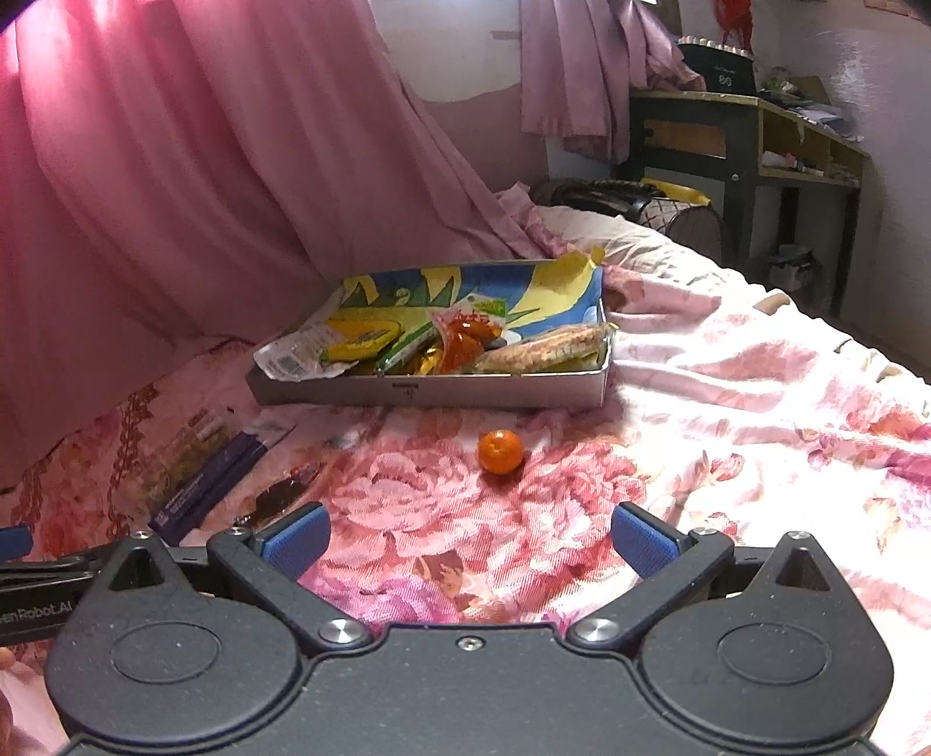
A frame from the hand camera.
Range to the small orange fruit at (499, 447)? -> 31.5 centimetres
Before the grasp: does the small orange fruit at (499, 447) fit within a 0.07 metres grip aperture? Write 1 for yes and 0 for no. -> 1
